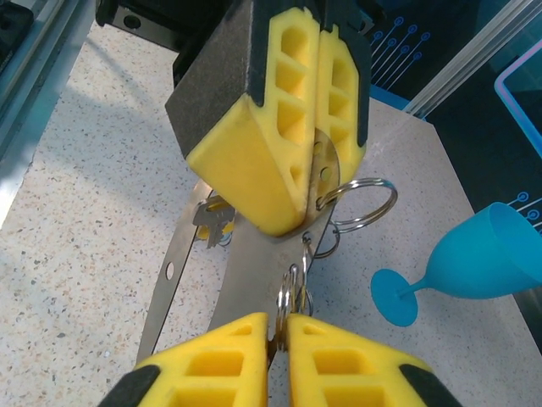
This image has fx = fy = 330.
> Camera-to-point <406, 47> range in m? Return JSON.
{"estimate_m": 0.696}
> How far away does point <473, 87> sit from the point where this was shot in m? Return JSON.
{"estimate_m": 0.710}
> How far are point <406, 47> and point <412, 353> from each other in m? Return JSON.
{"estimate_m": 0.607}
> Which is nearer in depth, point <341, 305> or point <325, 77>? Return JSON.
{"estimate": "point <325, 77>"}
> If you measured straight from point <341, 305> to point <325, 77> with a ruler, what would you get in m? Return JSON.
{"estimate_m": 0.322}
